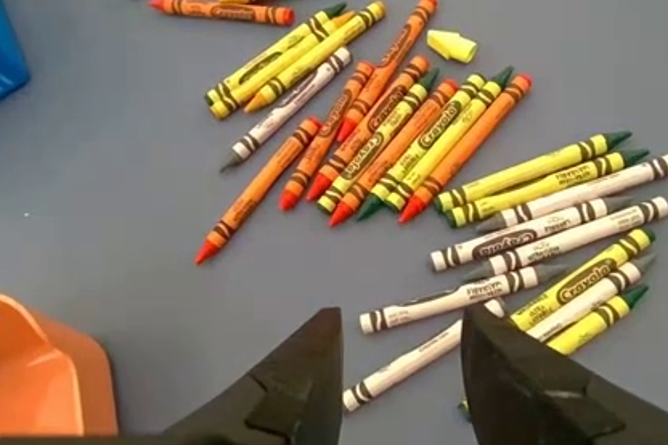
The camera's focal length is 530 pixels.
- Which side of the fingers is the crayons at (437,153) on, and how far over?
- right 26 mm
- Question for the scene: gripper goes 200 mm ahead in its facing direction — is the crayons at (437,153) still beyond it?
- no
